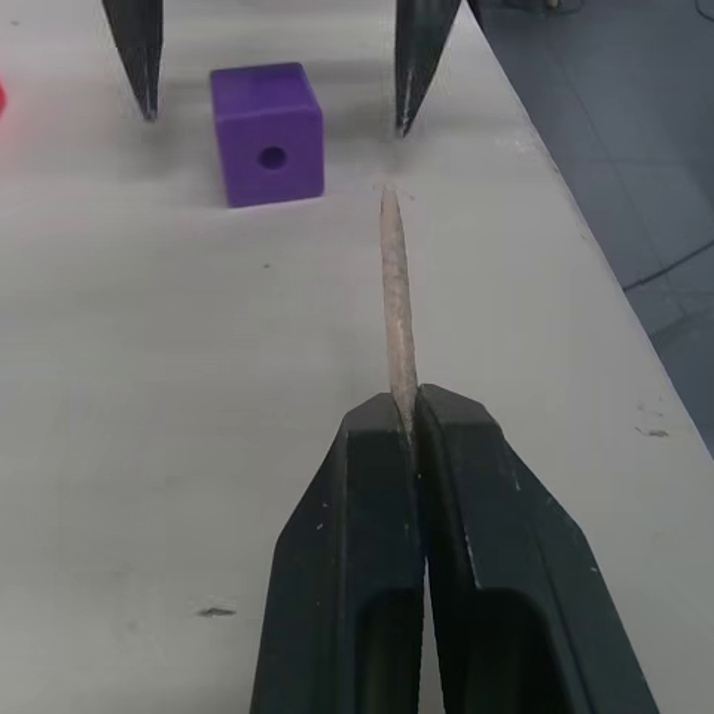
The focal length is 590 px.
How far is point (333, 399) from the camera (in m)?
0.130
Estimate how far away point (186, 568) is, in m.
0.106
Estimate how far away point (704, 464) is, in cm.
12.2
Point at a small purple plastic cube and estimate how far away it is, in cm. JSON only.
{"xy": [268, 115], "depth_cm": 15.6}
